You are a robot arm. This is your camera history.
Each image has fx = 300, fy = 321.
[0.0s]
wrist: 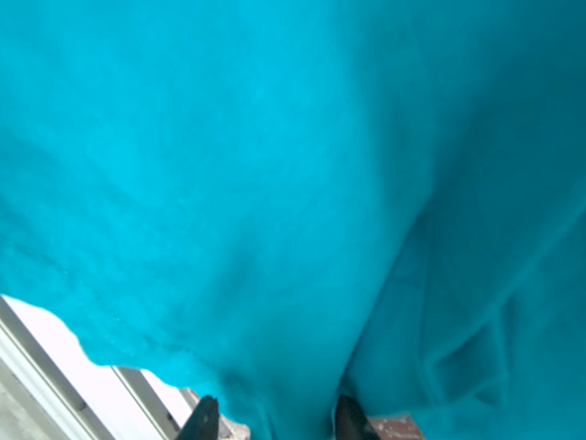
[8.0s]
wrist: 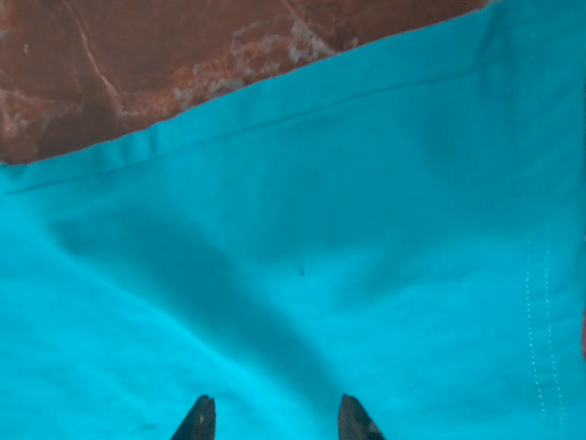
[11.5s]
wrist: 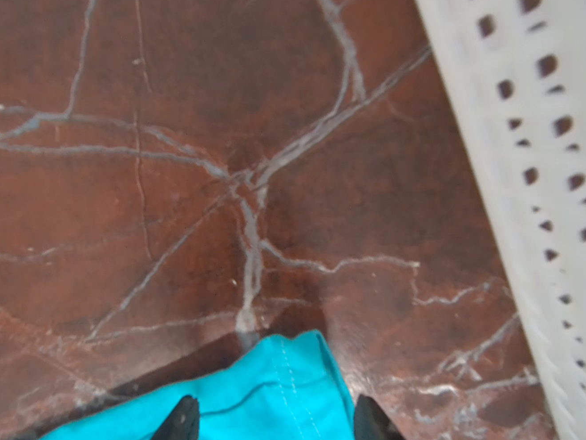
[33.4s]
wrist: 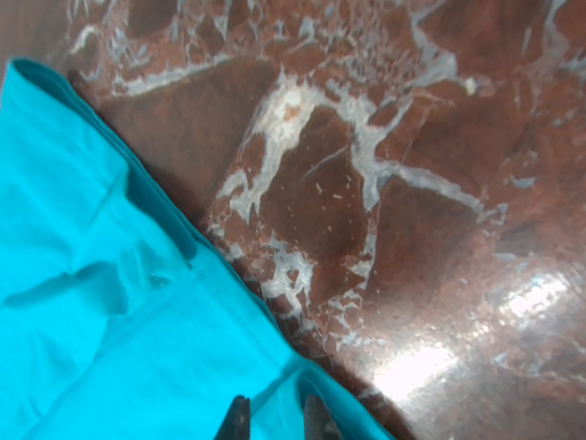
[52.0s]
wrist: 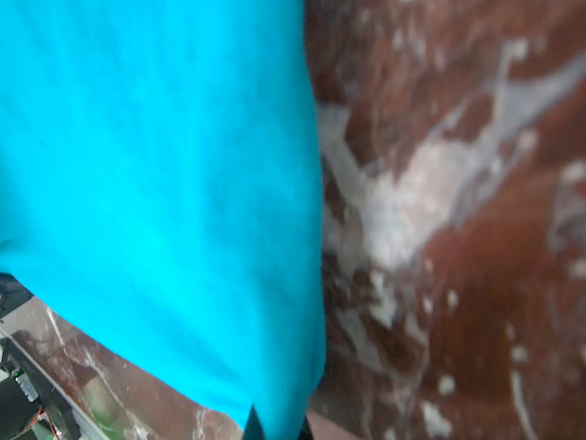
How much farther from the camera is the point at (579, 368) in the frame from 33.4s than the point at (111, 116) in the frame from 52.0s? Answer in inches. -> 1.2 in
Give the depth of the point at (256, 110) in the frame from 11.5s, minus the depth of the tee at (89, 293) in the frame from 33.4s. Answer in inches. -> -1.6 in
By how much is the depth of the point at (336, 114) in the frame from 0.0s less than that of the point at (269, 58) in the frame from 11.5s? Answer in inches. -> 0.9 in
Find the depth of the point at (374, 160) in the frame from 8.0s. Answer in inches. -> 4.2 in
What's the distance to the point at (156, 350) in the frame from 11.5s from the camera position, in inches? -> 3.9 in
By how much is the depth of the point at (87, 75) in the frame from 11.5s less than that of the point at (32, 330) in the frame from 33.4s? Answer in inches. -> 2.7 in
